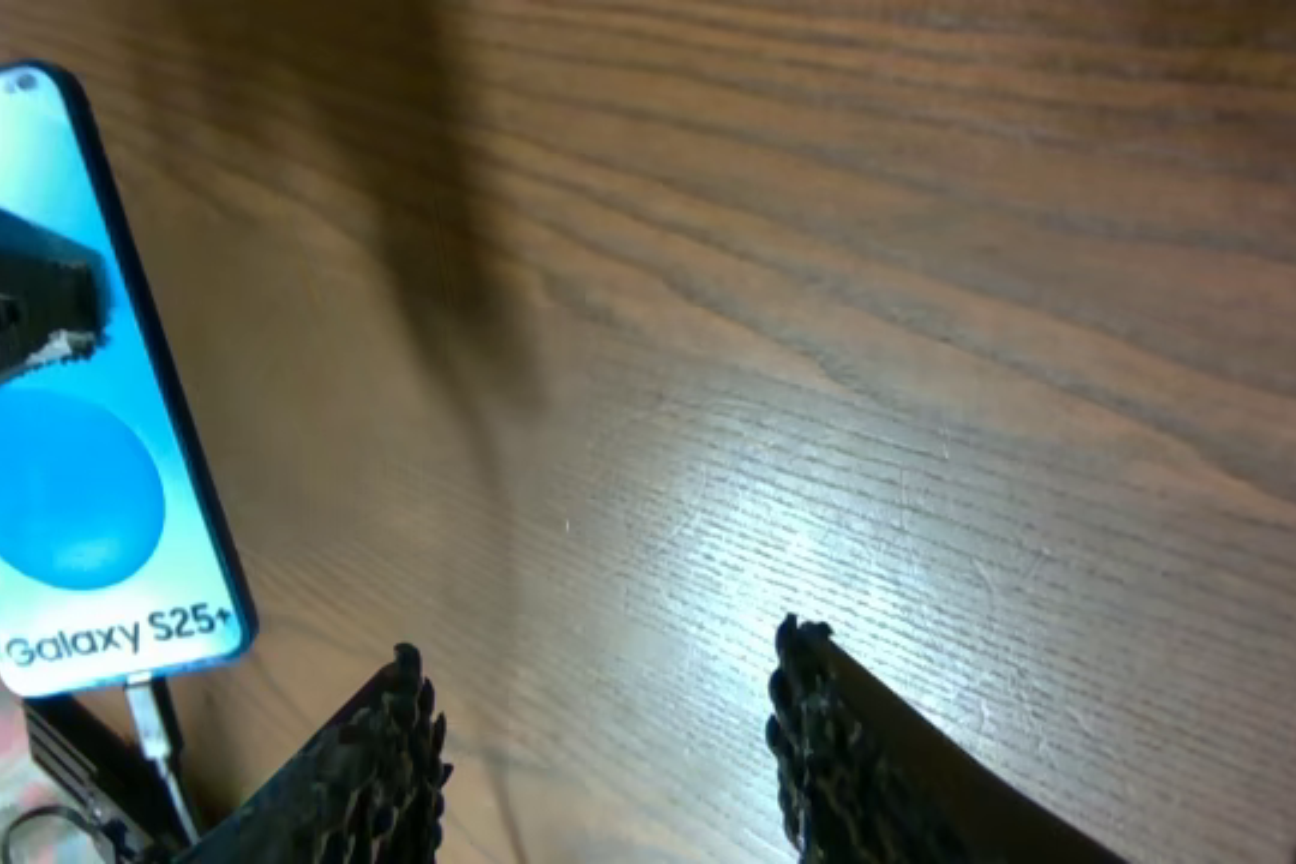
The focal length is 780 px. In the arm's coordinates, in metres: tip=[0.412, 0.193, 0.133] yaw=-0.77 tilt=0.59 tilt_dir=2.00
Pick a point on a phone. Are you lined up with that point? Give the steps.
Phone: pixel (61, 466)
Where the gripper would land: (856, 458)
Gap right in the image ≈ -0.170 m
Gap up in the image ≈ 0.001 m
Image right, in the arm's axes = (cos(yaw), sin(yaw)) = (cos(-0.77), sin(-0.77)) = (0.718, -0.696)
Image up, in the arm's axes = (-sin(yaw), cos(yaw)) = (0.696, 0.718)
Move = gap right × image right + gap up × image up = -0.170 × (0.718, -0.696) + 0.001 × (0.696, 0.718) = (-0.121, 0.119) m
Target = tip + move = (0.412, 0.193) + (-0.121, 0.119) = (0.291, 0.312) m
Length of the move = √((-0.121)² + 0.119²) = 0.170 m
Lined up (within 0.02 m)? 0.170 ≥ 0.02, so no
